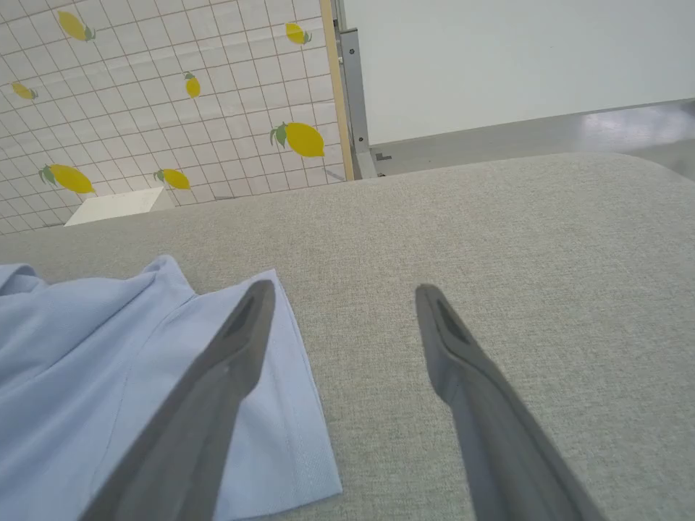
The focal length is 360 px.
Checking: how far is the white board at pixel (556,58) from the lemon-print tiled sheet at pixel (86,109) in mm? Just the number. Answer: 1116
How far back from the lens is pixel (302,309) in mm? Just the number. Answer: 238
How much further away from here is the lemon-print tiled sheet at pixel (86,109) than pixel (552,314) in mm? Just the number. Answer: 505
What's the 3D distance pixel (302,309) to pixel (585,201) in mm? Just the number. Answer: 252
Which is closer to the camera if you compare pixel (251,109) and the white board at pixel (556,58)? Answer: pixel (251,109)
What's the z-distance of pixel (439,223) from the camera in mm? Just the number. Answer: 294
Pixel (473,107) is how far from the camera in mm? Just the number. Answer: 970
Please compute the straight-line distance between pixel (251,109) and pixel (552,314). Answer in mm. Just the number. Answer: 720
